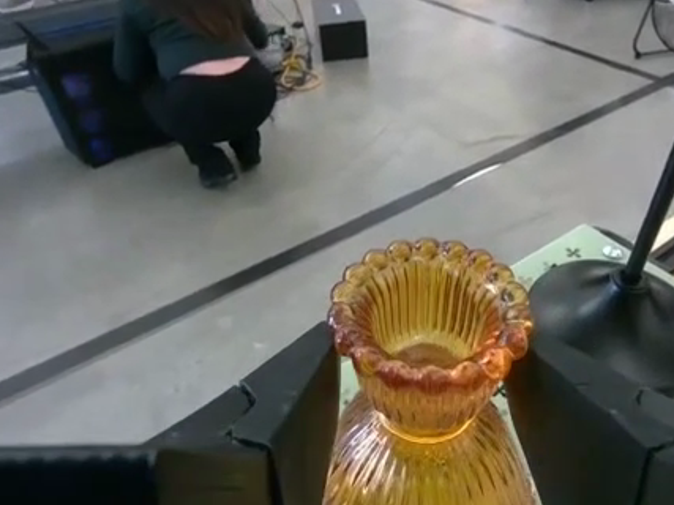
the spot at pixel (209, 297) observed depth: 1.62 meters.
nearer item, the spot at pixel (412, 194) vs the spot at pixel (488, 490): The spot at pixel (488, 490).
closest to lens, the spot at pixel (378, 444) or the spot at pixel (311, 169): The spot at pixel (378, 444).
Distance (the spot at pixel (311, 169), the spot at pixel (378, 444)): 2.05 meters.
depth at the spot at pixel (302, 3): 3.60 meters.
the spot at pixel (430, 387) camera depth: 0.09 meters.
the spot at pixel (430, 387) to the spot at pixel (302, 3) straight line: 3.94 meters.
